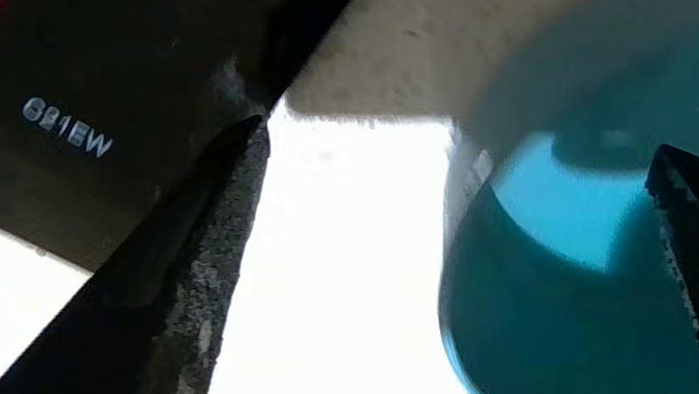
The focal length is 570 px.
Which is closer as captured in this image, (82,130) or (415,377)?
(82,130)

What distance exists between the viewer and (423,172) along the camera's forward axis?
0.17 meters

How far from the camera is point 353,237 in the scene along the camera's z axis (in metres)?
0.18

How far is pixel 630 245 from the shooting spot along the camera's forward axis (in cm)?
15.6

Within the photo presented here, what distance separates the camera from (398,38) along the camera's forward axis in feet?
0.48

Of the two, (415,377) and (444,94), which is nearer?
(444,94)

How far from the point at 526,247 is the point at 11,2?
13.9cm

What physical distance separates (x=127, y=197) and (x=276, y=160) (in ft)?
0.13

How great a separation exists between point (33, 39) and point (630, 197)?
0.15 m

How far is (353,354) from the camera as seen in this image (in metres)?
0.21

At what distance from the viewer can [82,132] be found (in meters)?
0.15

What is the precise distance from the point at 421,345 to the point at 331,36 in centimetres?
11.5

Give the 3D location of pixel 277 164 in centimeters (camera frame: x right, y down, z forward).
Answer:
(-2.0, -0.9, 16.6)

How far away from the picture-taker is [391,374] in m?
0.21

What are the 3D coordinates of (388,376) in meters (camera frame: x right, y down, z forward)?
(0.015, 0.066, 0.214)

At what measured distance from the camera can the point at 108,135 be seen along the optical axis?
148 millimetres

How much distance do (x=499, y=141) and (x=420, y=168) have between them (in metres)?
0.02

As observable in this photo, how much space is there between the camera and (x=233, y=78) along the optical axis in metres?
0.14

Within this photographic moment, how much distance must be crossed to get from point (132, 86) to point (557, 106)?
108mm

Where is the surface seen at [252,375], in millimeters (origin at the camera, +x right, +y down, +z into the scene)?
(-35, 64, 214)

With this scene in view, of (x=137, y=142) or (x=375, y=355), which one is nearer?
(x=137, y=142)
